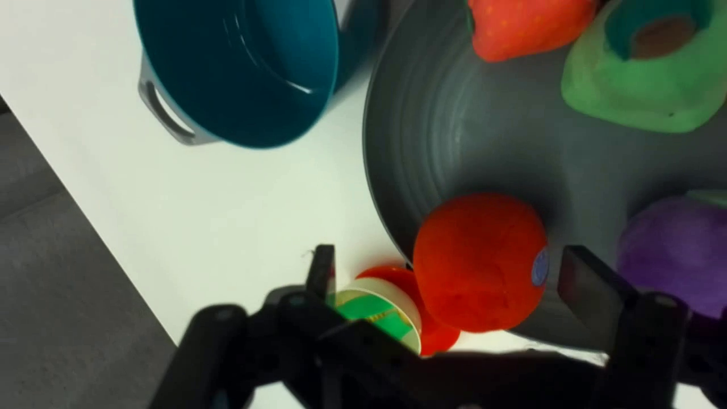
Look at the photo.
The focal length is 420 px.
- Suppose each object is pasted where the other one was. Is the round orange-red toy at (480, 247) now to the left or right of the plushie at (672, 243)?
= right
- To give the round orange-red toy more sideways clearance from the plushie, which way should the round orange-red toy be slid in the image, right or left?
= left
